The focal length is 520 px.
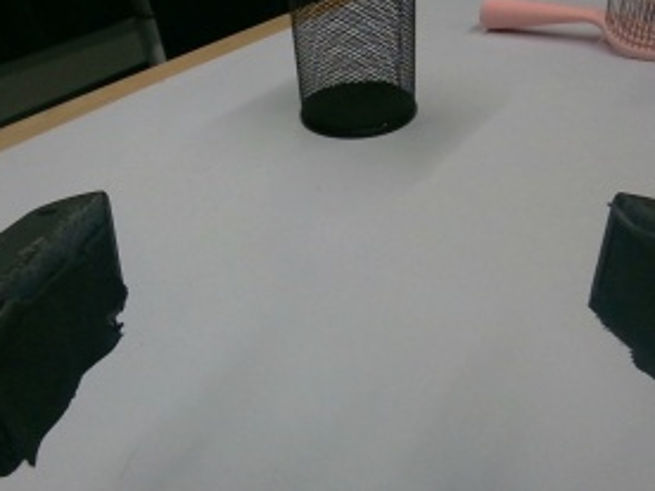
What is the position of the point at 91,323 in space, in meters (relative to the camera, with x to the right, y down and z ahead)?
(-0.039, 0.013, 0.084)

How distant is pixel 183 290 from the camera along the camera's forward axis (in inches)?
9.28

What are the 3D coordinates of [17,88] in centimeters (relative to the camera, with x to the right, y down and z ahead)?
(-96.4, -48.8, 156.4)

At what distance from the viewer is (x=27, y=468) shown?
0.565 ft

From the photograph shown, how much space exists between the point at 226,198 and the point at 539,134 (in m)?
0.20

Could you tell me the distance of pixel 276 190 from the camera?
0.973ft

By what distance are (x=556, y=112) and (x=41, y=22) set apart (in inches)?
69.90

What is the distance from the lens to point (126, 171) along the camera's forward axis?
332mm

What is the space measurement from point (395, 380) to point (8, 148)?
0.35 meters

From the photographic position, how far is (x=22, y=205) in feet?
1.02

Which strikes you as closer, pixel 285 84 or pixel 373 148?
pixel 373 148

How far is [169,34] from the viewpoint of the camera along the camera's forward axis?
6.606ft

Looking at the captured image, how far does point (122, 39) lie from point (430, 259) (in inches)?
72.97

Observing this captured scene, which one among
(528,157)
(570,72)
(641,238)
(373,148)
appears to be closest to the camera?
(641,238)

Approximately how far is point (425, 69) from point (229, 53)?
0.676 ft

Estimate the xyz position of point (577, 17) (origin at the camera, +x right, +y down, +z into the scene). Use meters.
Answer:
(0.217, -0.198, 0.442)

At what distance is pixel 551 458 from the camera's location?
0.16 m

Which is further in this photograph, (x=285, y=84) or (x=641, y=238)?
(x=285, y=84)

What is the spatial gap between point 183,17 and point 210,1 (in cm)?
16.8

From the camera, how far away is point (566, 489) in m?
0.15

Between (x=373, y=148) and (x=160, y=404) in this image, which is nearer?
(x=160, y=404)

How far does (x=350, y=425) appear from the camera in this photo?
175 mm

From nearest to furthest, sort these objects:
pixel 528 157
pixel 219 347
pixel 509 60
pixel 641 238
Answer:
pixel 641 238, pixel 219 347, pixel 528 157, pixel 509 60
